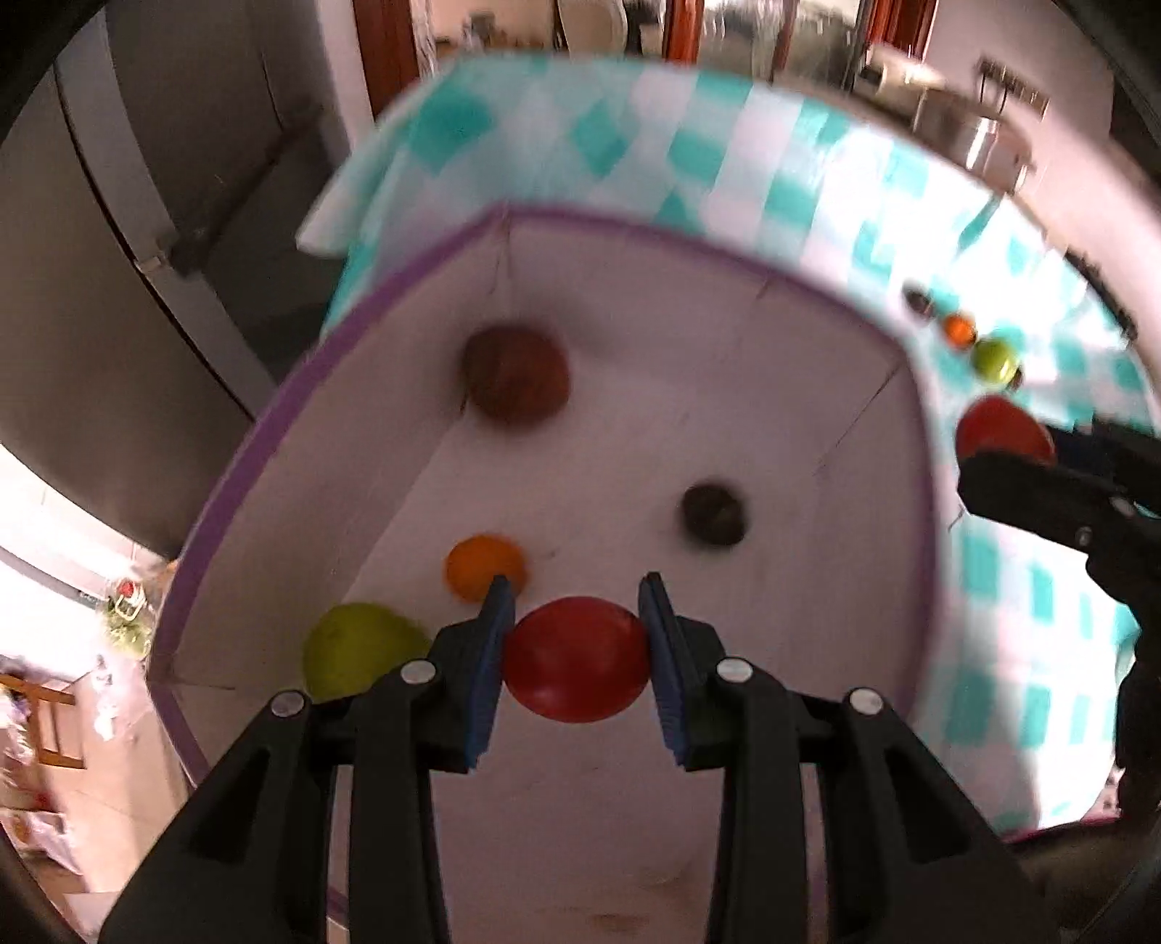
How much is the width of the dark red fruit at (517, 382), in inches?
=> About 2.6 in
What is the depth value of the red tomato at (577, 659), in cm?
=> About 9.3 cm
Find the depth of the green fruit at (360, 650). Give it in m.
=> About 0.169 m
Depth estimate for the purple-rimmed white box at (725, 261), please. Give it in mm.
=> About 211 mm
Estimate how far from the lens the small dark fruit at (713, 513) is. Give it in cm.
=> About 23.2 cm
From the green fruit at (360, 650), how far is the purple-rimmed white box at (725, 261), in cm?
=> About 26.2 cm
